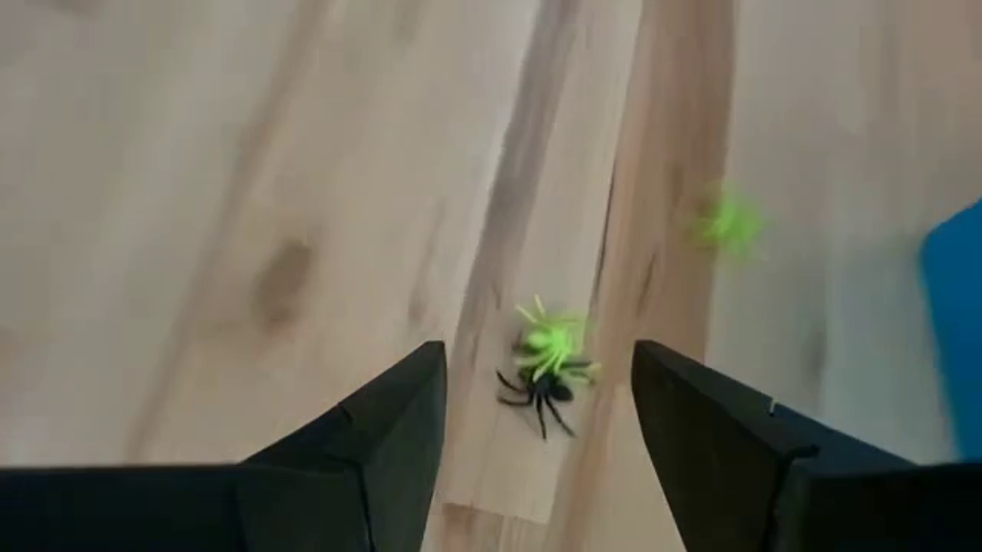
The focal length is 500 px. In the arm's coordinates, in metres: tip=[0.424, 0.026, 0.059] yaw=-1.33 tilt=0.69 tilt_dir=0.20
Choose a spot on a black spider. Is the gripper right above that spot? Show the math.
Black spider: pixel (536, 390)
Going straight down, the gripper lands at: (524, 390)
Gap right in the image ≈ 0.004 m
Gap up in the image ≈ 0.000 m
Image right, in the arm's axes = (cos(yaw), sin(yaw)) = (cos(-1.33), sin(-1.33)) = (0.238, -0.971)
Image up, in the arm's axes = (-sin(yaw), cos(yaw)) = (0.971, 0.238)
Move = gap right × image right + gap up × image up = 0.004 × (0.238, -0.971) + 0.000 × (0.971, 0.238) = (0.001, -0.004) m
New position = tip + move = (0.424, 0.026) + (0.001, -0.004) = (0.425, 0.022) m
Distance to move = √(0.001² + (-0.004)²) = 0.004 m
Lined up (within 0.02 m)? 0.004 < 0.02, so yes
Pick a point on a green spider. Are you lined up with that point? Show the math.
Green spider: pixel (548, 344)
Going straight down, the gripper lands at: (524, 390)
Gap right in the image ≈ 0.009 m
Gap up in the image ≈ 0.015 m
Image right, in the arm's axes = (cos(yaw), sin(yaw)) = (cos(-1.33), sin(-1.33)) = (0.238, -0.971)
Image up, in the arm's axes = (-sin(yaw), cos(yaw)) = (0.971, 0.238)
Move = gap right × image right + gap up × image up = 0.009 × (0.238, -0.971) + 0.015 × (0.971, 0.238) = (0.017, -0.005) m
New position = tip + move = (0.424, 0.026) + (0.017, -0.005) = (0.441, 0.021) m
Distance to move = √(0.017² + (-0.005)²) = 0.018 m
Lined up (within 0.02 m)? 0.018 < 0.02, so yes
